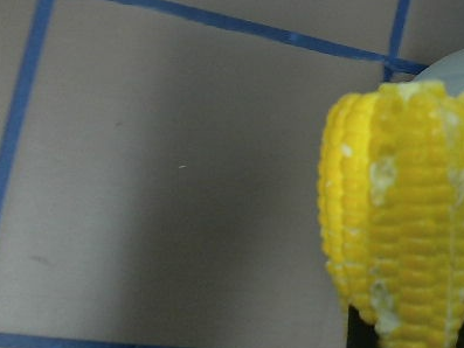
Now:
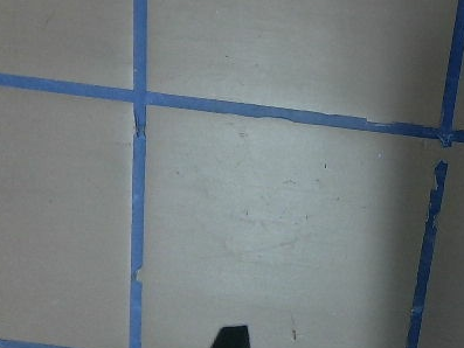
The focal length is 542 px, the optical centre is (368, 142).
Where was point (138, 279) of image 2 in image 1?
out of view
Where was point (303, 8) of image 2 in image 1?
out of view
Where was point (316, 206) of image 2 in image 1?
out of view
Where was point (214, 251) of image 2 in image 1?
out of view
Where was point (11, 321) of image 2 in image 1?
out of view
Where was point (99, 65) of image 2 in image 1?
out of view
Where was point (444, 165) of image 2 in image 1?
out of view
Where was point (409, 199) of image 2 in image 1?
out of view
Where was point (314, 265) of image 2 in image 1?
out of view
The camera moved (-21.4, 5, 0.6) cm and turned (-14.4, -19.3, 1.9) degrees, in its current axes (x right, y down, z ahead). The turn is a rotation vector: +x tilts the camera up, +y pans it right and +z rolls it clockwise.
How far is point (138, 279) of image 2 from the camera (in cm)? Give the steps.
Match in image 1: out of view, so can't triangulate
Estimated depth: about 46.3 cm
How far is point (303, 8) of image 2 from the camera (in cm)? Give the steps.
Match in image 1: out of view, so can't triangulate
Estimated depth: about 40.4 cm
